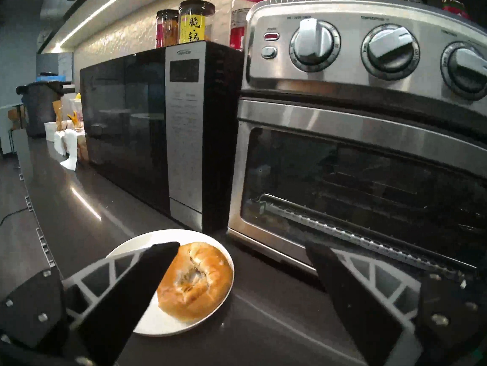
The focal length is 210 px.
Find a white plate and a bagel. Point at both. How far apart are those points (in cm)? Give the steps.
White plate: pixel (156, 323), depth ≈ 21.2 cm
Bagel: pixel (195, 283), depth ≈ 23.3 cm
Offset in the image plane ≈ 5.9 cm
Depth offset = 23.3 - 21.2 = 2.1 cm
Straight-line distance = √(offset in the image plane² + depth offset²) = √(5.9² + 2.1²) = 6.3 cm
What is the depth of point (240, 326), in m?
0.23
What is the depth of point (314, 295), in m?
0.27
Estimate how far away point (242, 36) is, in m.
0.45
